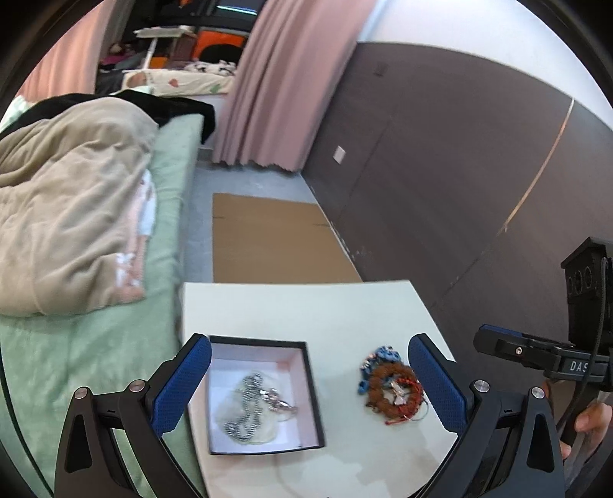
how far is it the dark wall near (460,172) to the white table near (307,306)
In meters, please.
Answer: I get 0.744 m.
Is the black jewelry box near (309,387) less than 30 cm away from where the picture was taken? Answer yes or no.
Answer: yes
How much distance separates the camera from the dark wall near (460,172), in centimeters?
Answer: Roughly 66.8 cm from the viewpoint.
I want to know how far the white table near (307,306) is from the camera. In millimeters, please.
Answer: 357 mm, roughly.
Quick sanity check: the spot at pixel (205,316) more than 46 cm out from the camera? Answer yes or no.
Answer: no
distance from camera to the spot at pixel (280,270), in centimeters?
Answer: Roughly 102.7 cm.
